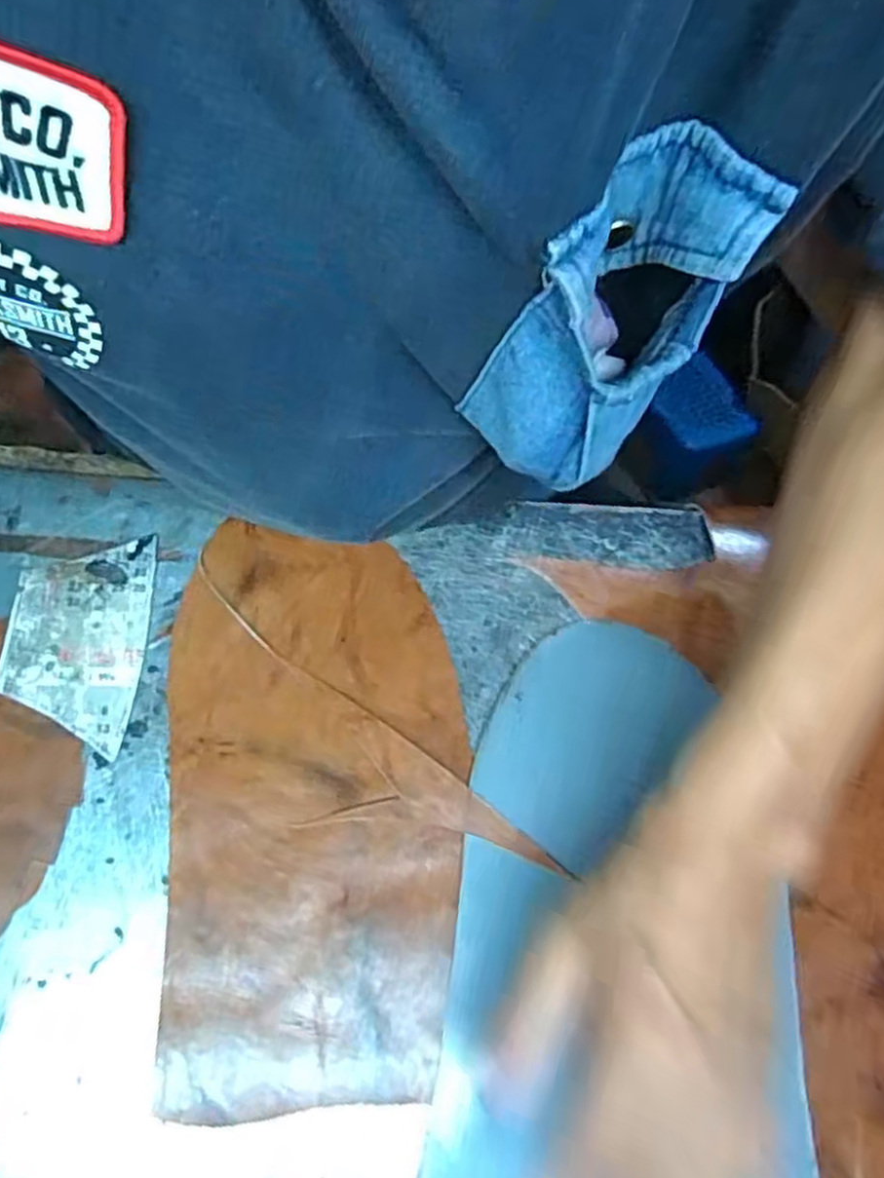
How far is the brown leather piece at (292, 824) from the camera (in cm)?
37.7
